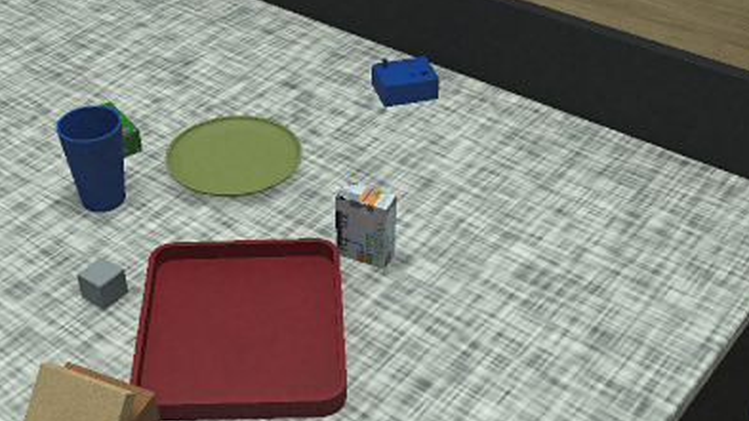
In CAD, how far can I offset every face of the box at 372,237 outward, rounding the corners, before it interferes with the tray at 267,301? Around 7mm.
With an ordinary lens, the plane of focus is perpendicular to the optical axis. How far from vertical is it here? Around 38 deg.
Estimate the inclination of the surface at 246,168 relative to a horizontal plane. Around 0 deg.
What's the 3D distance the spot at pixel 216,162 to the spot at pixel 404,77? Around 256mm.
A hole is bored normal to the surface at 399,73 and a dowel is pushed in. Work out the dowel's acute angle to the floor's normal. Around 1 deg.
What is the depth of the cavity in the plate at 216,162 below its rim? Around 9mm.
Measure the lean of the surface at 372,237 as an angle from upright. Around 0 deg.
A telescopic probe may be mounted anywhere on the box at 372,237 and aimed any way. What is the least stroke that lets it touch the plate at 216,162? Around 112mm.
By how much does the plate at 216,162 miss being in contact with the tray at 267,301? Around 89mm.
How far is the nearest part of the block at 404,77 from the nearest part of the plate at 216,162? Around 126mm.
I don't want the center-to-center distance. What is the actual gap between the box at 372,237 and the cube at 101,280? Around 209mm.
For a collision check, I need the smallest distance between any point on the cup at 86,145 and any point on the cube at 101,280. Around 106mm.
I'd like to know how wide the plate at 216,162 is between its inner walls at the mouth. Around 147mm.
